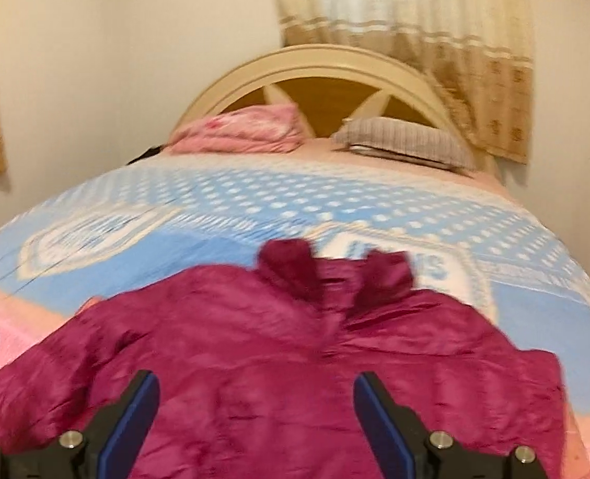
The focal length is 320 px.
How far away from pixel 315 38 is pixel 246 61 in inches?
16.31

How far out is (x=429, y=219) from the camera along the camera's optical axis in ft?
2.299

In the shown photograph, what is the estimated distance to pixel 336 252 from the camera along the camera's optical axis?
20.47 inches

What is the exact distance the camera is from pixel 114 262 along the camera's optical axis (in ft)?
1.517

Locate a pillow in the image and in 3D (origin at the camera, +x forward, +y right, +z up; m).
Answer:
(408, 144), at (1.306, 0.500, 0.427)

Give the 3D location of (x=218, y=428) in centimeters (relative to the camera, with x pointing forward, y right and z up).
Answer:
(19.7, -5.3, -13.5)

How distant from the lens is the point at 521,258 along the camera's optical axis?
56.6 centimetres

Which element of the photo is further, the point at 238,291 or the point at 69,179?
the point at 69,179

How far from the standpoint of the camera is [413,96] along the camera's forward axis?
1480 mm

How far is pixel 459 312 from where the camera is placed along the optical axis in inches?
13.34

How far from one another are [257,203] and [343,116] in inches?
44.74

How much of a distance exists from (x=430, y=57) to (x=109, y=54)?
2.031m

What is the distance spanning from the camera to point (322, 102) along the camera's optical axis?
5.317ft

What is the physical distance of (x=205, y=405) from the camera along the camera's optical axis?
0.212m

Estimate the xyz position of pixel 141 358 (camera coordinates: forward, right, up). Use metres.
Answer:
(0.241, -0.133, -0.101)

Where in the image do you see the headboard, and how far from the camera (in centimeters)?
[314,71], 155.8 centimeters

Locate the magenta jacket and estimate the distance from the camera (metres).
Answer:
(262, 395), 0.229 metres

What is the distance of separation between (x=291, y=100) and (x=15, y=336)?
1.667 m

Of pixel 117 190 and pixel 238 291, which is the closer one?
pixel 238 291

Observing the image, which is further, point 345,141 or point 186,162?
point 345,141
